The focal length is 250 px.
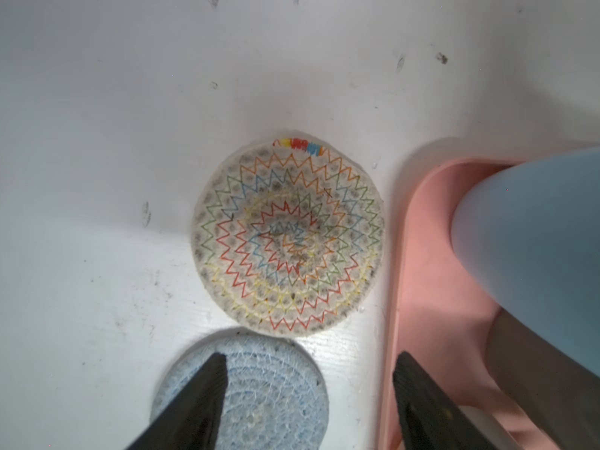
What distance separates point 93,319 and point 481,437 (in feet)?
0.586

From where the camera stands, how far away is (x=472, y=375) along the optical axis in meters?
0.166

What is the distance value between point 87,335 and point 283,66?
0.173m

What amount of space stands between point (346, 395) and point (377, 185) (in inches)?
4.99

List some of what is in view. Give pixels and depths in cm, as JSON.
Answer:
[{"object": "blue-grey coaster", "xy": [261, 393], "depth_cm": 16.0}, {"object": "cream woven coaster", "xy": [288, 237], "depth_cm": 14.1}]

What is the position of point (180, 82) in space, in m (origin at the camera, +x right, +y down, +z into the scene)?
(-0.060, -0.067, 0.128)

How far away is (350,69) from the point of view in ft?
0.432

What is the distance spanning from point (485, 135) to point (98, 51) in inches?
8.16

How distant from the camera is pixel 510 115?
0.141 metres

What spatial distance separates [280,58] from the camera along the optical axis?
0.129 metres

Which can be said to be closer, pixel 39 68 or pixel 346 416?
pixel 39 68

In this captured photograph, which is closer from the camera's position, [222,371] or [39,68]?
[222,371]

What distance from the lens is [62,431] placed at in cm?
15.5

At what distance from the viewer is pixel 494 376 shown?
16.1 centimetres

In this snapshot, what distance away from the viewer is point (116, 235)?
0.453ft

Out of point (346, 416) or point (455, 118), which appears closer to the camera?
point (455, 118)

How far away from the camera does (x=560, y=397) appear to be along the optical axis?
0.118 m

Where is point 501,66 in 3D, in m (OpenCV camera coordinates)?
(0.113, -0.083, 0.136)
